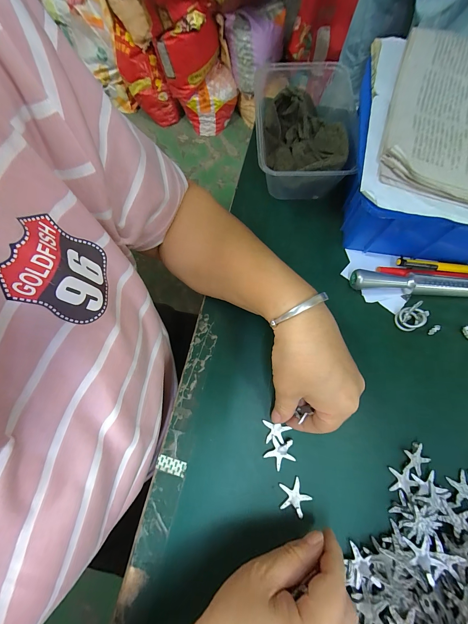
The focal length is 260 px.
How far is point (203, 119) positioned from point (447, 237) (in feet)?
5.140

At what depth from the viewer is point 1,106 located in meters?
0.118

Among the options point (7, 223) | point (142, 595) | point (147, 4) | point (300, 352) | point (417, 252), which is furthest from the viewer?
point (147, 4)

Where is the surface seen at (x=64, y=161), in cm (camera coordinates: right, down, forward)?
(-9.9, -8.7, 14.9)

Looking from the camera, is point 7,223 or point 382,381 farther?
point 382,381

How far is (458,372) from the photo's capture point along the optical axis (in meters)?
0.263

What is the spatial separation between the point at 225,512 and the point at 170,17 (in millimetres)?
1894

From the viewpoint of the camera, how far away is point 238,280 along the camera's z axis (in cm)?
22.0

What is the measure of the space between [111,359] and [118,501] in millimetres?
123

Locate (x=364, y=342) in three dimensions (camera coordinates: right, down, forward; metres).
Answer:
(0.144, 0.034, 0.282)

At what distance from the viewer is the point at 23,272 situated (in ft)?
0.452

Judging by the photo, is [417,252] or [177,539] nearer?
[177,539]

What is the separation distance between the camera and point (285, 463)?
0.241 meters

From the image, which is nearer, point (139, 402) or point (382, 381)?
point (139, 402)

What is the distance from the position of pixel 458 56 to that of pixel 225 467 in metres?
0.443

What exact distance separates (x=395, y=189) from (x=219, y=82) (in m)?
1.580

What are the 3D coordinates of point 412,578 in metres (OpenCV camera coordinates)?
(0.141, 0.210, 0.203)

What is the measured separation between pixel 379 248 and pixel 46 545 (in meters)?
0.379

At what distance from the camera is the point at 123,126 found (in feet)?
0.594

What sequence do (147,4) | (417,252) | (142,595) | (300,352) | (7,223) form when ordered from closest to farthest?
(7,223), (300,352), (142,595), (417,252), (147,4)

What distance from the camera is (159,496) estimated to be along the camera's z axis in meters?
0.236

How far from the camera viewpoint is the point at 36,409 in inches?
6.61

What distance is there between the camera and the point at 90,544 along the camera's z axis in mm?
185
